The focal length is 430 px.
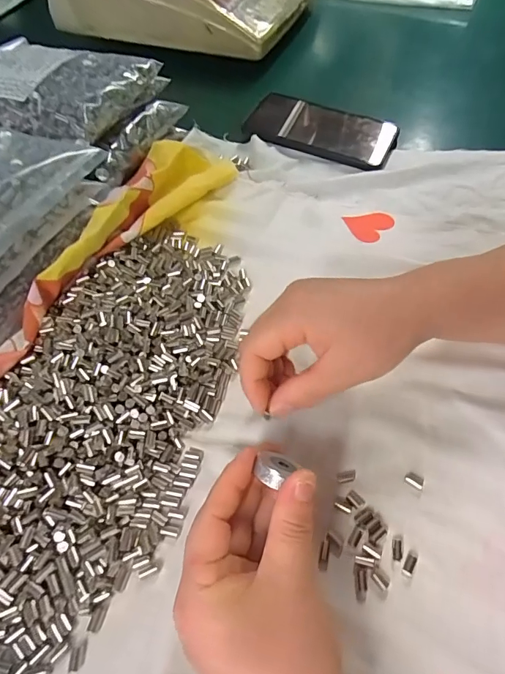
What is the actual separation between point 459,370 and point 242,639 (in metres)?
0.22

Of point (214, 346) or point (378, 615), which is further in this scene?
point (214, 346)

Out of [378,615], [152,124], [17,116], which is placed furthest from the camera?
[152,124]

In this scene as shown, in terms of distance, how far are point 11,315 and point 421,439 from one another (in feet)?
1.00

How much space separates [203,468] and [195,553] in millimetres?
88

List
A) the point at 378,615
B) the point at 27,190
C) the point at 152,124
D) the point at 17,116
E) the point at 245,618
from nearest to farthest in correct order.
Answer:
the point at 245,618 → the point at 378,615 → the point at 27,190 → the point at 17,116 → the point at 152,124

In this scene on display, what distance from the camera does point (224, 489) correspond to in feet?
0.72

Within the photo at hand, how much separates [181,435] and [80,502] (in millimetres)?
70

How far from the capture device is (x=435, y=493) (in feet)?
0.86

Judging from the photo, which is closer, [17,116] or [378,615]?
[378,615]

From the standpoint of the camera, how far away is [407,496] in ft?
0.87

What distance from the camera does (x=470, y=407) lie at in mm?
288

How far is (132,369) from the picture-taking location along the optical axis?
316 millimetres

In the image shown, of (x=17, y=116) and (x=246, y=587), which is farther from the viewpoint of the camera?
(x=17, y=116)

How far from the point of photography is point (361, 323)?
0.755 ft

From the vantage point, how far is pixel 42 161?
334 millimetres

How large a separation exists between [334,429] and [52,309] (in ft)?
0.78

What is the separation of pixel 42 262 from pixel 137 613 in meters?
0.26

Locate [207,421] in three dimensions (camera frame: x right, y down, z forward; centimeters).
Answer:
(-3.0, 5.8, 30.6)

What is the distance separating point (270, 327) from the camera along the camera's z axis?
233 millimetres

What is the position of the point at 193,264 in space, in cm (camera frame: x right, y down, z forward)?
(-5.0, -6.4, 38.3)

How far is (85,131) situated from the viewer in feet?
1.20

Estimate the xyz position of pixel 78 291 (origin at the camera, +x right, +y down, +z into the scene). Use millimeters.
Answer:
(-137, -37, 359)
